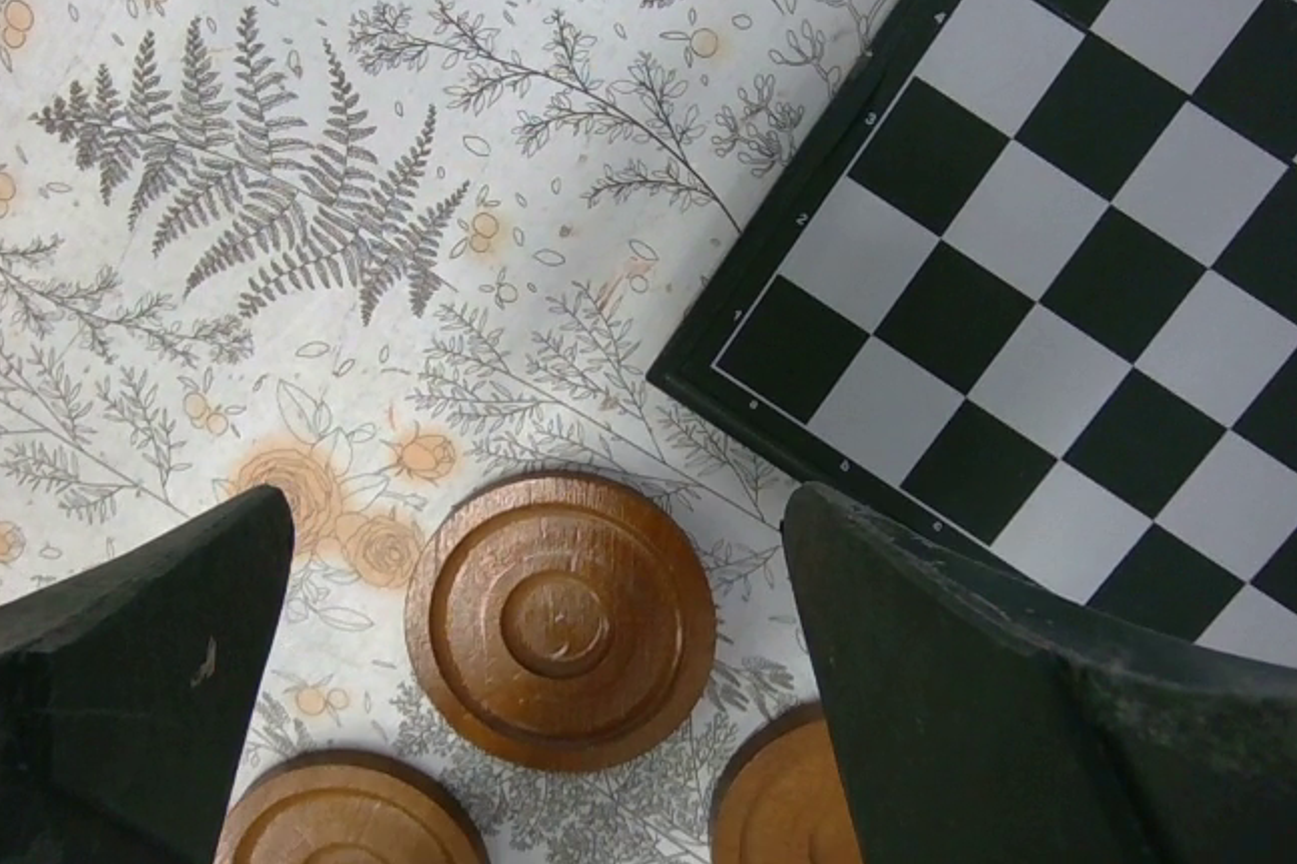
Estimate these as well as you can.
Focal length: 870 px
the brown wooden coaster at (560, 614) measured width: 4.3 inches
